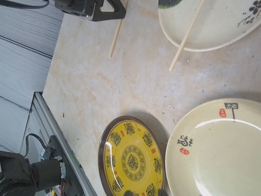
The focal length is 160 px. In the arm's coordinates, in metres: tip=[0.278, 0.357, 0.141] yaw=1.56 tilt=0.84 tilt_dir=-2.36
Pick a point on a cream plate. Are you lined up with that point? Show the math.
Cream plate: at (247, 165)
Going straight down, the gripper lands at: (210, 156)
Gap right in the image ≈ 0.037 m
Gap up in the image ≈ -0.004 m
Image right, in the arm's axes = (cos(yaw), sin(yaw)) = (cos(1.56), sin(1.56)) = (0.011, 1.000)
Image up, in the arm's axes = (-sin(yaw), cos(yaw)) = (-1.000, 0.011)
Move = gap right × image right + gap up × image up = 0.037 × (0.011, 1.000) + (-0.004) × (-1.000, 0.011) = (0.004, 0.037) m
New position = tip + move = (0.278, 0.357) + (0.004, 0.037) = (0.282, 0.394) m
Length of the move = √(0.004² + 0.037²) = 0.037 m
Lined up (within 0.02 m)? 0.037 ≥ 0.02, so no
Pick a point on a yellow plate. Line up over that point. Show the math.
Yellow plate: at (131, 147)
Going straight down, the gripper lands at: (210, 156)
Gap right in the image ≈ -0.133 m
Gap up in the image ≈ -0.003 m
Image right, in the arm's axes = (cos(yaw), sin(yaw)) = (cos(1.56), sin(1.56)) = (0.011, 1.000)
Image up, in the arm's axes = (-sin(yaw), cos(yaw)) = (-1.000, 0.011)
Move = gap right × image right + gap up × image up = -0.133 × (0.011, 1.000) + (-0.003) × (-1.000, 0.011) = (0.002, -0.133) m
New position = tip + move = (0.278, 0.357) + (0.002, -0.133) = (0.280, 0.224) m
Length of the move = √(0.002² + (-0.133)²) = 0.133 m
Lined up already (within 0.02 m)? 0.133 ≥ 0.02, so no
